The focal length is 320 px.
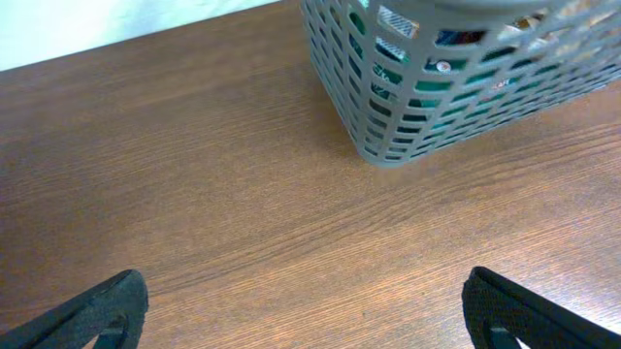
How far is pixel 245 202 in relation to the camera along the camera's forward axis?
380 mm

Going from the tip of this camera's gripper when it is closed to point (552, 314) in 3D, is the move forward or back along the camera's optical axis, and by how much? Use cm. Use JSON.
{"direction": "back", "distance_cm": 2.8}

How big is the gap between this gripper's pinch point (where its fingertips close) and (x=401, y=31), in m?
0.15

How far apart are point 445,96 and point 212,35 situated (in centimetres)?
41.0

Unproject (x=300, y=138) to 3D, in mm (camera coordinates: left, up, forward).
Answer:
(15, 49, 415)

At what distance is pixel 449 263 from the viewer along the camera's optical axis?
344mm

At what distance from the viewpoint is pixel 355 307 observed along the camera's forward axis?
0.33m

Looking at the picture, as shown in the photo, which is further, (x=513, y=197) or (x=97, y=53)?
(x=97, y=53)

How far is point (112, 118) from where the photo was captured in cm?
43.7

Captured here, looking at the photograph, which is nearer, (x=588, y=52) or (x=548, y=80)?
(x=588, y=52)

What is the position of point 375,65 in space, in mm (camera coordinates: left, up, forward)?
(-45, 77, 219)

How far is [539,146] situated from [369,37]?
328 millimetres

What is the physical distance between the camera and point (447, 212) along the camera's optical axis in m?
0.37

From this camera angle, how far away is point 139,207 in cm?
38.1

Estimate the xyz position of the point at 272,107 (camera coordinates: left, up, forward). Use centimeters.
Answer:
(5.5, 9.5, 43.7)

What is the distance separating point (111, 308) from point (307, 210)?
300 millimetres

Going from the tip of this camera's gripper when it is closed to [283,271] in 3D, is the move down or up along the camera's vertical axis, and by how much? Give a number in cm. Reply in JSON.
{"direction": "down", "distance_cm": 7.2}

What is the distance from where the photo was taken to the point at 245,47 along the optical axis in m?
0.49

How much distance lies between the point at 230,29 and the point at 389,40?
0.40 metres

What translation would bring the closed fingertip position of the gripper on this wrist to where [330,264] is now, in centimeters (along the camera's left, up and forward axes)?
(-2.1, -6.4, 25.2)

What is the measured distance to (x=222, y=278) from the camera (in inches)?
13.53

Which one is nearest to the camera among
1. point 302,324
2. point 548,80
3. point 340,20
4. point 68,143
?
point 340,20

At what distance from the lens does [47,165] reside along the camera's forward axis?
0.41m

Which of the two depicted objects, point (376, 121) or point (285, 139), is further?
point (285, 139)

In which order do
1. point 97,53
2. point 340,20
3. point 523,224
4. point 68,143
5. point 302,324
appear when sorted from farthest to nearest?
point 97,53 → point 68,143 → point 523,224 → point 302,324 → point 340,20

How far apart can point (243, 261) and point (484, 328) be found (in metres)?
0.30

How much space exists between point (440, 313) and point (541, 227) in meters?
0.16
